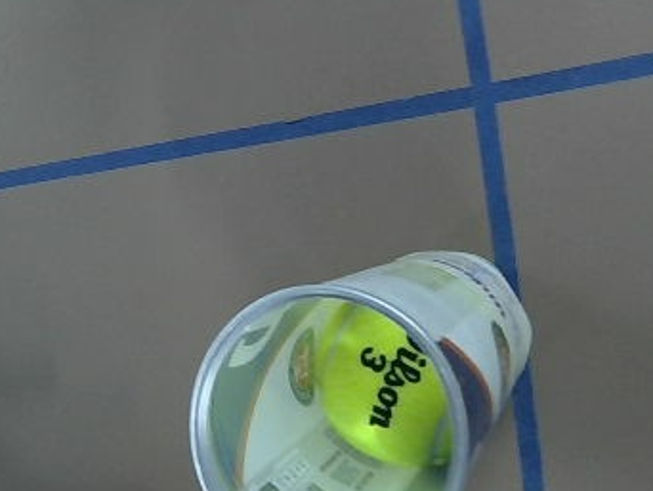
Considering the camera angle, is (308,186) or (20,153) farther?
(20,153)

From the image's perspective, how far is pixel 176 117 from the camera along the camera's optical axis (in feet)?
1.600

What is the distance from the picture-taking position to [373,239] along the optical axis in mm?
456

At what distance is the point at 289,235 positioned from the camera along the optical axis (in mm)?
470

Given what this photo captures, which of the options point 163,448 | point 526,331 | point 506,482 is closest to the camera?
point 526,331

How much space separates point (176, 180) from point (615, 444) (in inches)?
10.23

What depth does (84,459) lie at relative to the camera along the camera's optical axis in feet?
1.699

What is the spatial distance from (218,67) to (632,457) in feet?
0.934

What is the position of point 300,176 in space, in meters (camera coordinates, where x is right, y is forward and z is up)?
(-0.014, 0.466, 0.037)

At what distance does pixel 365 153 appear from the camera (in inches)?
17.91

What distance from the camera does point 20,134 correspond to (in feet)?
1.703

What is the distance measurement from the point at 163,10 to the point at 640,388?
1.033ft

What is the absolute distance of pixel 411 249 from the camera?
17.73 inches

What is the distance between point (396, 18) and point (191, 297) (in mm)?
187

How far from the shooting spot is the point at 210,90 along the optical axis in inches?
18.93

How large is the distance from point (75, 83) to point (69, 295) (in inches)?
4.95

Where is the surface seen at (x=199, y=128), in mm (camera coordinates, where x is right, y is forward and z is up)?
(-71, 484, 65)

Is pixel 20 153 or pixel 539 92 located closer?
pixel 539 92

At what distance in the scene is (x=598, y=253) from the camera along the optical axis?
425 millimetres

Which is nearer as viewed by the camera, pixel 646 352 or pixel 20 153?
pixel 646 352

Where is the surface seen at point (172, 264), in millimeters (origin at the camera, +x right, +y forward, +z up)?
(-87, 492, -11)

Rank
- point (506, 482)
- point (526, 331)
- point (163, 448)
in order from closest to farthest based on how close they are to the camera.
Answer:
1. point (526, 331)
2. point (506, 482)
3. point (163, 448)

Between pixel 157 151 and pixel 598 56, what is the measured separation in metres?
0.236
